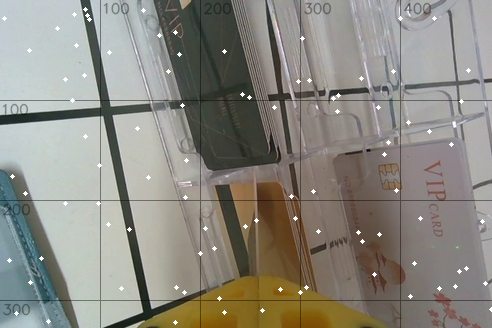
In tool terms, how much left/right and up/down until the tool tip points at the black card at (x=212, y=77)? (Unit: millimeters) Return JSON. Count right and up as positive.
{"right_mm": -20, "up_mm": 49}

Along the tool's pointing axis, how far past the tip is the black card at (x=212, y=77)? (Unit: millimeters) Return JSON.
{"estimate_mm": 75}

